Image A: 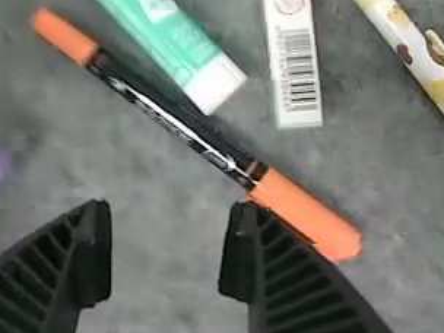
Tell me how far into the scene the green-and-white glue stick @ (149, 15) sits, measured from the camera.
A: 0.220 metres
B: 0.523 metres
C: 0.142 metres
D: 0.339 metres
A: 0.220 metres
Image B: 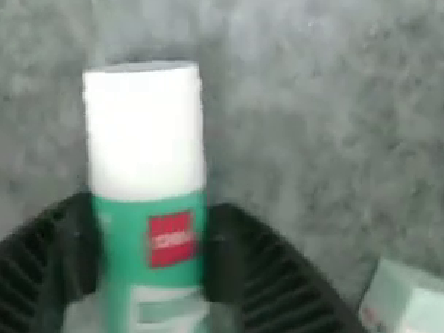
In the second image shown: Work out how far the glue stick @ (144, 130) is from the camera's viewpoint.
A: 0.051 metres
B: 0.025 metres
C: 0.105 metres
C: 0.105 metres
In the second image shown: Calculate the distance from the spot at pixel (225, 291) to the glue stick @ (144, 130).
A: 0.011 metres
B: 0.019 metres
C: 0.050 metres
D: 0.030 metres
D: 0.030 metres
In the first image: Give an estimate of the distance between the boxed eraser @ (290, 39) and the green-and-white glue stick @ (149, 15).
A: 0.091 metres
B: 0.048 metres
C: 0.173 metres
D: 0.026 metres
B: 0.048 metres
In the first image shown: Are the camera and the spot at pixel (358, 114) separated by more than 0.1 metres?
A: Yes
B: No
A: Yes
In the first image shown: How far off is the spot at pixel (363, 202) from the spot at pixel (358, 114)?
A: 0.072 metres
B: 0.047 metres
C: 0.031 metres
C: 0.031 metres
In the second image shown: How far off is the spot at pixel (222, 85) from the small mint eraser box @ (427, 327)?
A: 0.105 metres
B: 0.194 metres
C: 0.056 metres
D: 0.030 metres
C: 0.056 metres
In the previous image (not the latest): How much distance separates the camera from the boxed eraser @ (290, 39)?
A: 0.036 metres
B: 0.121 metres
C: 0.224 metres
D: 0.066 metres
C: 0.224 metres
